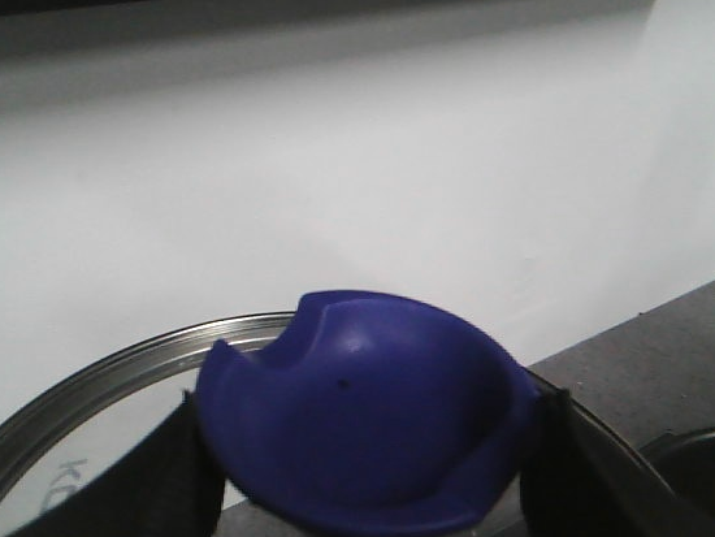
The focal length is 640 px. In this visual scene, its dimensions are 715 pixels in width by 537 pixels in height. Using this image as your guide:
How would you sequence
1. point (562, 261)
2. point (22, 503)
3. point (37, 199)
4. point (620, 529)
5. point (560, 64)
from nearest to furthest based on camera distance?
point (620, 529) < point (37, 199) < point (22, 503) < point (560, 64) < point (562, 261)

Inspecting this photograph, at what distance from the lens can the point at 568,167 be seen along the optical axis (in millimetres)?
425

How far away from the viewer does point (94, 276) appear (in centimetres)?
29.6

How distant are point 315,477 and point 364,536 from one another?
20mm

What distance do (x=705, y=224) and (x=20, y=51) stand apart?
516mm

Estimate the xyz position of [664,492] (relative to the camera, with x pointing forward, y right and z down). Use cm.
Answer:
(8.3, 4.0, 2.9)

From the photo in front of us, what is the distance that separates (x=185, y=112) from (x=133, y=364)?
139mm

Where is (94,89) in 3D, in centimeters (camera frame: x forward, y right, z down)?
(26.3, -10.6, -7.2)

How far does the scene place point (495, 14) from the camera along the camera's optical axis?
34.5 centimetres

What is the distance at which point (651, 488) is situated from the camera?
84mm

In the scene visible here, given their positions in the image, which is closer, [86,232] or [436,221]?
[86,232]

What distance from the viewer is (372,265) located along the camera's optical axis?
37.6 centimetres

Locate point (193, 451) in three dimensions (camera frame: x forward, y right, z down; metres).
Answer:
(0.094, -0.024, 0.026)

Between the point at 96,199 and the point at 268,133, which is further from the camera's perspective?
the point at 268,133

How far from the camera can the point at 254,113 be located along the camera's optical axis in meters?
0.30

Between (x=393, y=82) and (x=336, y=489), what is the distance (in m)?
0.26

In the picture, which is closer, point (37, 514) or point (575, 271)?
point (37, 514)

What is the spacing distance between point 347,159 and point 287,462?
0.25 meters

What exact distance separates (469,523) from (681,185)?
1.590 feet

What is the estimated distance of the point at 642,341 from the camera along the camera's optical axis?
0.52 metres

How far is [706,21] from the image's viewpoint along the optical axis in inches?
16.98

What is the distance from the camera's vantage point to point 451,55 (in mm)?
342

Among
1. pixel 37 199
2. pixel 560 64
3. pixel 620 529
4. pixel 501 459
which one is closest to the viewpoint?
pixel 620 529
